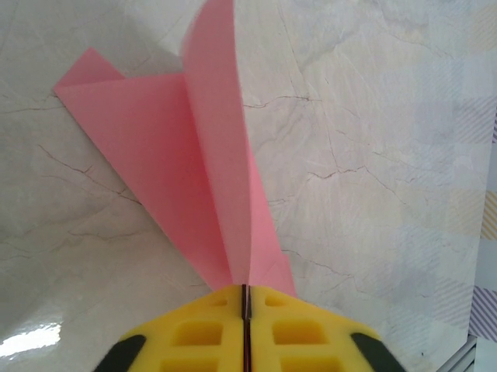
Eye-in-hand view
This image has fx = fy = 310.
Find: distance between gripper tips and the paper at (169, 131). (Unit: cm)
7.4

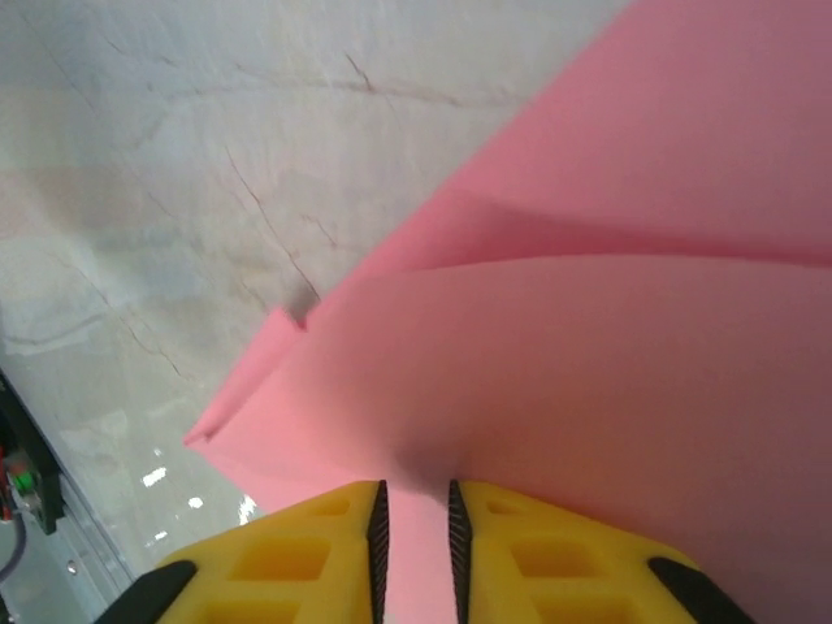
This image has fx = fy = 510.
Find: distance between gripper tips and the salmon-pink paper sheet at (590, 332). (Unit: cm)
4.6

